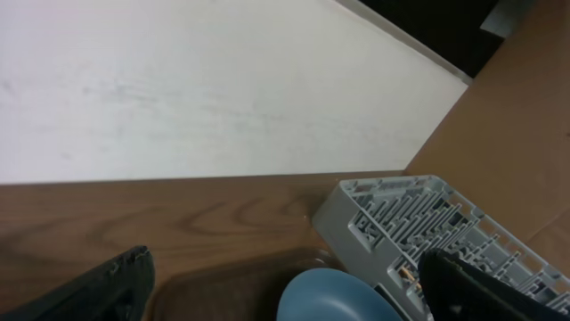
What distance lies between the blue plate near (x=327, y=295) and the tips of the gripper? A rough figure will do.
Approx. 35 cm.
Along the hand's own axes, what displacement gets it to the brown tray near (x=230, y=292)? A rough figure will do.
Left by 7 cm, down by 25 cm and forward by 19 cm.
